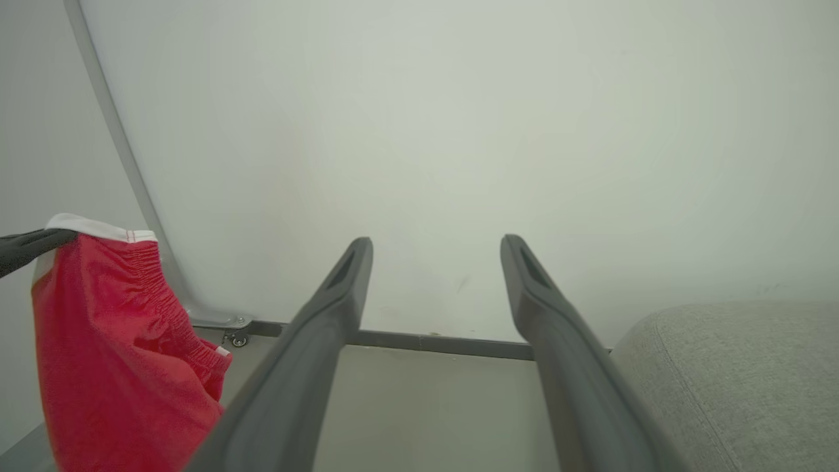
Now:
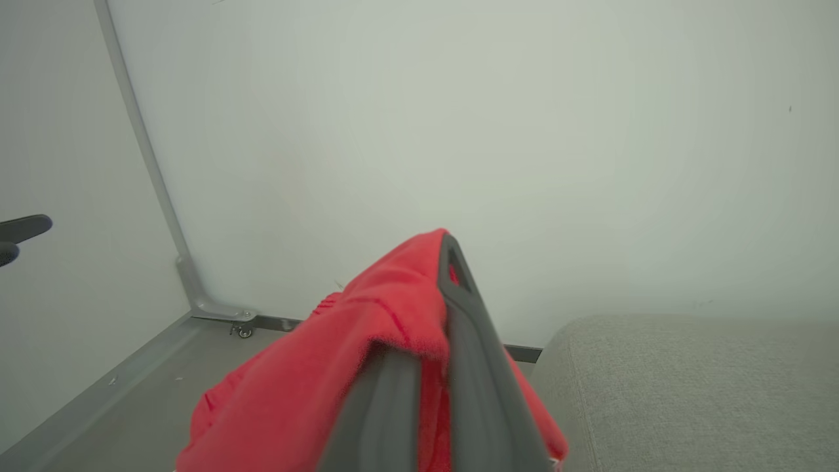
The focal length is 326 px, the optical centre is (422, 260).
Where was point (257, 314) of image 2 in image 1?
[252, 320]
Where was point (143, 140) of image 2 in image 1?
[113, 124]
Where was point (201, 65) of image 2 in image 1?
[176, 29]
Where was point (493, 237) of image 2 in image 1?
[527, 220]
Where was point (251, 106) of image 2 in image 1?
[236, 75]
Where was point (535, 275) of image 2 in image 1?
[577, 262]
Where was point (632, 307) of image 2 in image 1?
[689, 295]
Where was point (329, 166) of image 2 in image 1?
[331, 143]
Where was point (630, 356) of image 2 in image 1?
[758, 358]
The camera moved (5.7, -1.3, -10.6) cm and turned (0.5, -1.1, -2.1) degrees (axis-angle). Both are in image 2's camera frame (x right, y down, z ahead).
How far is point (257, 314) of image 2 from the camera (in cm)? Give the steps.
Match in image 1: (252, 320)
Lens distortion: small
Without the rotation = (252, 320) rotated by (-0.5, 1.1, 2.1) degrees = (258, 316)
Parallax in y = 316 - 314 = 2 px, too small to triangulate
Depth ~ 101.3 cm
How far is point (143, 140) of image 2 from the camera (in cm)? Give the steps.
Match in image 1: (113, 124)
Lens distortion: too large to triangulate
Depth ~ 83.9 cm
